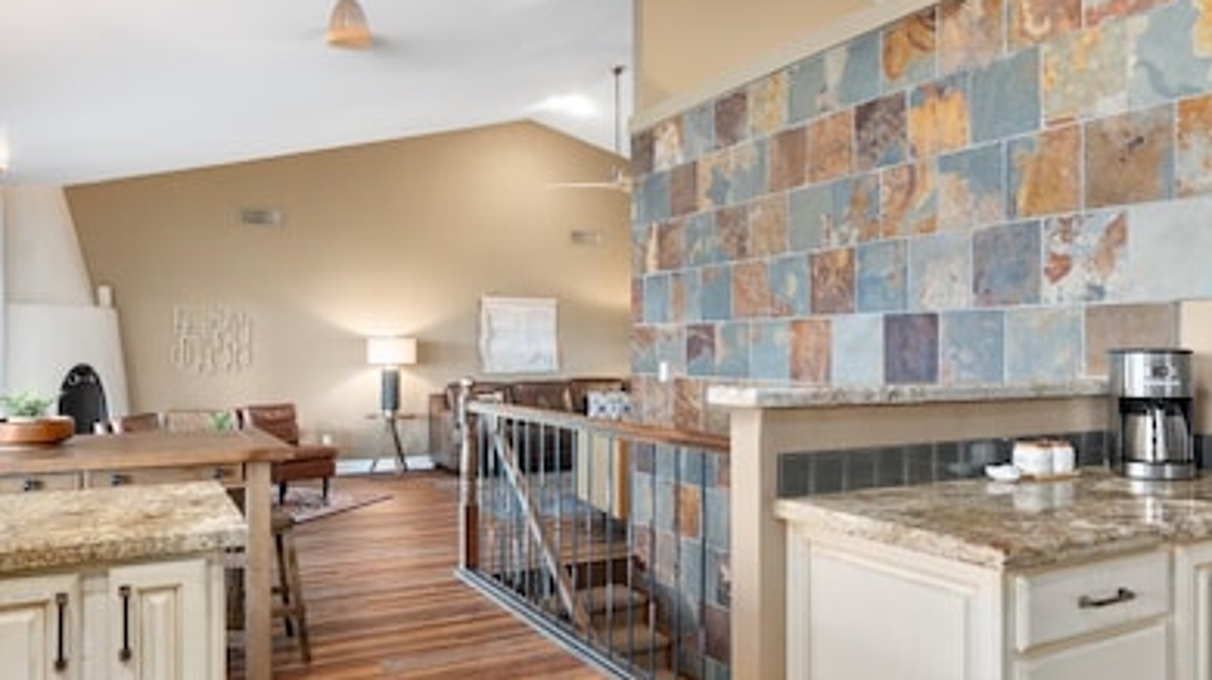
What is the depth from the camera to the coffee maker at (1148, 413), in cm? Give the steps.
Edges: (1150, 348), (1156, 480)
Real span across the view ≈ 34.3 cm
Span in pixels = √((1156 − 1150)² + (480 − 348)²) = 132 px
Focal length ≈ 970 px
Distance from the camera = focal length × real span / span in pixels = 970 × 34.3 / 132 = 252.1 cm
